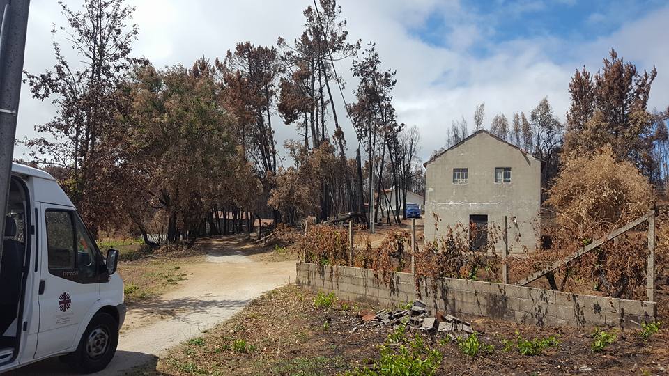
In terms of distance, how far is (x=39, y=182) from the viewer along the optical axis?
19.3 feet

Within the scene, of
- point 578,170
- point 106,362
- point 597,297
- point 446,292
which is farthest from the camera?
point 578,170

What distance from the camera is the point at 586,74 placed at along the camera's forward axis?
153 ft

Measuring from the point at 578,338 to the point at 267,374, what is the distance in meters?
4.86

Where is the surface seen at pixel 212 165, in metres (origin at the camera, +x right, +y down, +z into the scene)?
(-7.14, -1.33, 28.75)

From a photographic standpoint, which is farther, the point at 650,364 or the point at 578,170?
the point at 578,170

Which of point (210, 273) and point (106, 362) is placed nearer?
point (106, 362)

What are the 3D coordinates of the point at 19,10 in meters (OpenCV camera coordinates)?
(-2.01, -1.13, 3.12)

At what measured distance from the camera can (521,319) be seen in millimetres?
8938

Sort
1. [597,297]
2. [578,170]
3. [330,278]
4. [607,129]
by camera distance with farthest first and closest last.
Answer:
[607,129] > [578,170] > [330,278] > [597,297]

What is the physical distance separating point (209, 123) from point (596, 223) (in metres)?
24.6

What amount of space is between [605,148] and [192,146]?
24.0 metres

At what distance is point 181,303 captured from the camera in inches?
486

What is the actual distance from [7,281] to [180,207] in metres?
24.7

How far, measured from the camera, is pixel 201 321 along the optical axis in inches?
407

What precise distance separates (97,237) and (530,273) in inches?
517

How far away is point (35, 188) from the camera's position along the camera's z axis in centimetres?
577

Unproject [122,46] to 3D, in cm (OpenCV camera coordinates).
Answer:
(-809, -542, 1872)

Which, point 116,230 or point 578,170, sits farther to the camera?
point 578,170

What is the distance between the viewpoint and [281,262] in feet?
75.5

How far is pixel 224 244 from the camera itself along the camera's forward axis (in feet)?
107

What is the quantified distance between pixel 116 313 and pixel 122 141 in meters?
9.72

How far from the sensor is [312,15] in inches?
1604
